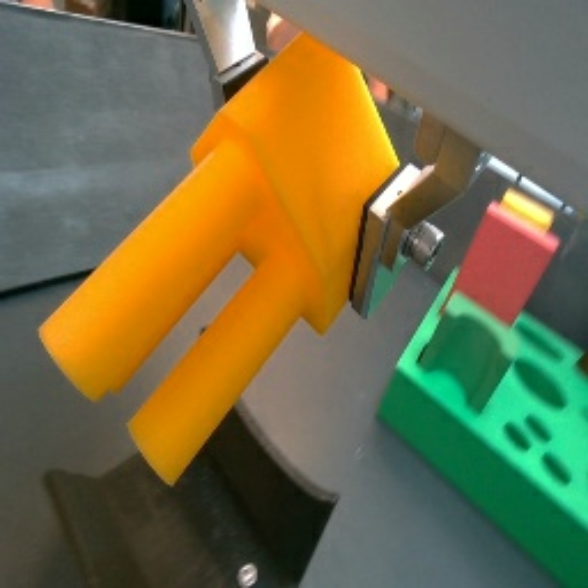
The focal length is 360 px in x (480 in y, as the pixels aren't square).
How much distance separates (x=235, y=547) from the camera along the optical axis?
0.228 metres

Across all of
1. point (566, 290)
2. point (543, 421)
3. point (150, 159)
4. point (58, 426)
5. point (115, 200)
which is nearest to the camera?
point (58, 426)

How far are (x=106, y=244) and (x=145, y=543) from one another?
0.779ft

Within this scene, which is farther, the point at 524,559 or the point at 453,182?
the point at 524,559

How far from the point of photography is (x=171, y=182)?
1.405ft

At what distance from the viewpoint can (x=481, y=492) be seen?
0.302m

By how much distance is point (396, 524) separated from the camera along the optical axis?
0.910 ft

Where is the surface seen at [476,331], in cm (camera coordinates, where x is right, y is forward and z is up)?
(16.4, 30.9, -2.5)

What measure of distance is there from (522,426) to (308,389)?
7.49 inches

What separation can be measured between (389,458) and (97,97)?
406 millimetres

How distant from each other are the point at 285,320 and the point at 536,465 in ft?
0.923

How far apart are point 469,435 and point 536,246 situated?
0.146 m

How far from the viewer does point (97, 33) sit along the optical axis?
1.298 ft

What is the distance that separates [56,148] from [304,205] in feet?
1.149

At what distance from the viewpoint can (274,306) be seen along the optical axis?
0.366 feet

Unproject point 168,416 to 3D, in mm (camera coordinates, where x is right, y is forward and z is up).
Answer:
(-33, 98, -25)

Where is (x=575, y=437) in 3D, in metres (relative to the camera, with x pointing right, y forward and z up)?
(0.262, 0.323, -0.098)

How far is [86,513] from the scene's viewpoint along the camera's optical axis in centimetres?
19.8

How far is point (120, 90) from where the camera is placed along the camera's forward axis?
1.325ft

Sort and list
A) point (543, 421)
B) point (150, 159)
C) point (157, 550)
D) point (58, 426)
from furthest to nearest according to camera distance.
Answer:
point (150, 159)
point (543, 421)
point (58, 426)
point (157, 550)

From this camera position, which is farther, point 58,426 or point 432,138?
point 58,426

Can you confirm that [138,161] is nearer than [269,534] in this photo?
No

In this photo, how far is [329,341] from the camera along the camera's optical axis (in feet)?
1.312
